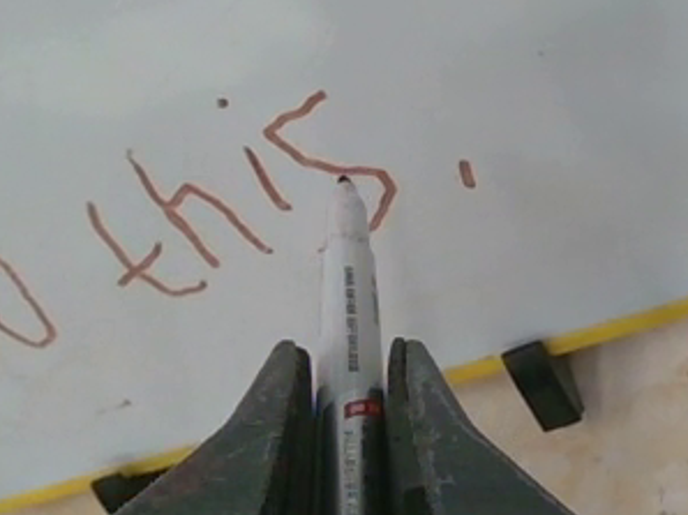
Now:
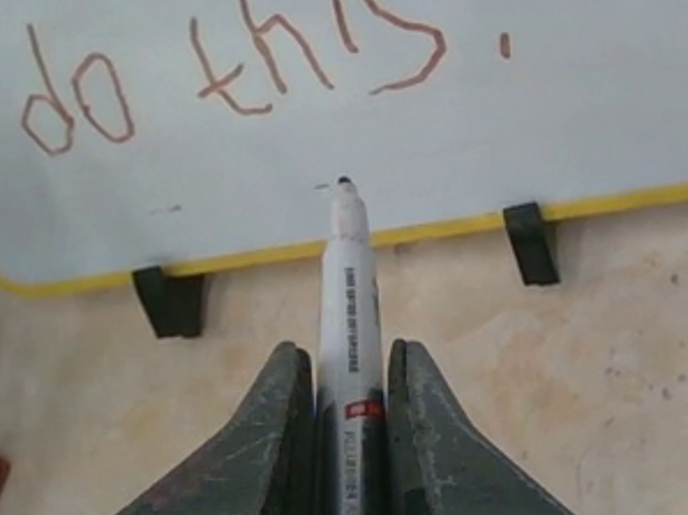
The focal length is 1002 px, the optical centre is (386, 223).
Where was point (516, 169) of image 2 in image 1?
[508, 309]
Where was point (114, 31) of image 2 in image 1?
[1, 230]
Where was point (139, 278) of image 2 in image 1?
[100, 487]
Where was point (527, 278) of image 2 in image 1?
[543, 423]
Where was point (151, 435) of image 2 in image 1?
out of view
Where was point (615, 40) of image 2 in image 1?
[599, 151]
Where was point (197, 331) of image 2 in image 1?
out of view
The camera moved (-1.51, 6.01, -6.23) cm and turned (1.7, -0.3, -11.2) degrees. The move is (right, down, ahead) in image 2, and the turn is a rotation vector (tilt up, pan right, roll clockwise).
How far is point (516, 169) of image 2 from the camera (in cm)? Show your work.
Same point in image 1: (508, 309)
Lens distortion: small
With the camera's turn undone = (508, 309) rotated by (-1.7, 0.3, 11.2) degrees = (492, 362)
Parallax in y = 362 - 169 = 193 px
Pixels from centre = 362 - 223 = 139 px
Depth = (focal length × move down - pixels from centre × move ahead) / parallax = (1002 × 6.01 - 139 × (-6.23)) / 193 = (6022.02 - (-865.97)) / 193 = 6887.99 / 193 = 35.7 cm
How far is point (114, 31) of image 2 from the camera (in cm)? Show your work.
Same point in image 1: (1, 230)
Lens distortion: small
With the camera's turn undone = (1, 230) rotated by (-1.7, 0.3, 11.2) degrees = (10, 185)
Parallax in y = 185 - 31 = 154 px
Pixels from centre = 185 - 223 = -38 px
Depth = (focal length × move down - pixels from centre × move ahead) / parallax = (1002 × 6.01 - (-38) × (-6.23)) / 154 = (6022.02 - 236.74) / 154 = 5785.28 / 154 = 37.6 cm
